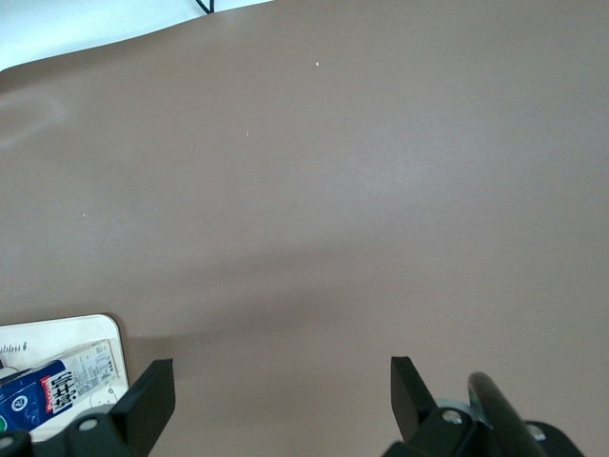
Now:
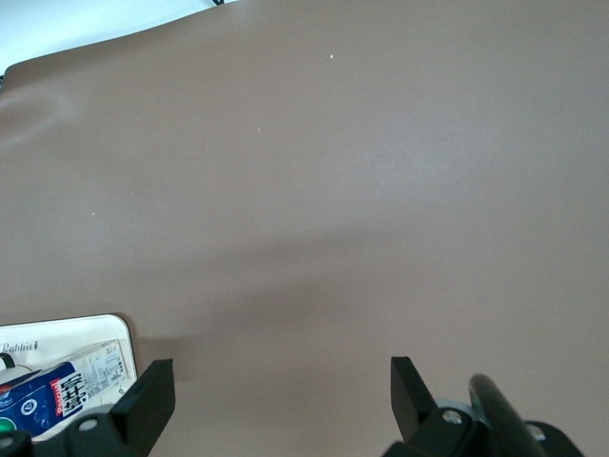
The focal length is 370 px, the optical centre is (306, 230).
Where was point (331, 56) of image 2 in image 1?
[317, 64]
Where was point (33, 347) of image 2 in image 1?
[22, 347]
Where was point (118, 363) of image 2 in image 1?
[108, 362]
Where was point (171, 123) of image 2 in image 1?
[162, 126]
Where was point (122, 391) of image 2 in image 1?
[112, 391]
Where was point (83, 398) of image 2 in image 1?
[73, 396]
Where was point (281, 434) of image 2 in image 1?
[269, 431]
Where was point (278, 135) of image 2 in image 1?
[266, 139]
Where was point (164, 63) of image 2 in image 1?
[155, 68]
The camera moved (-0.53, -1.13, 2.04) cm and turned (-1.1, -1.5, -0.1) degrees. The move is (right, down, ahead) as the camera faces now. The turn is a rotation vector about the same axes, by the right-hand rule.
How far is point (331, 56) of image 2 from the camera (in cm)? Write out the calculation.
In image 1: (317, 64)
Lens distortion: small
Corrected for the turn = (317, 64) rotated by (1.1, 1.5, 0.1) degrees = (327, 55)
Parallax in x = 327 − 331 = -4 px, too small to triangulate
Depth by eye ≈ 55.5 cm
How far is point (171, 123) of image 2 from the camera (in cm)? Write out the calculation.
In image 1: (162, 126)
Lens distortion: small
Corrected for the turn = (162, 126) rotated by (1.1, 1.5, 0.1) degrees = (172, 119)
Parallax in y = 119 − 123 = -4 px, too small to triangulate
Depth by eye ≈ 60.0 cm
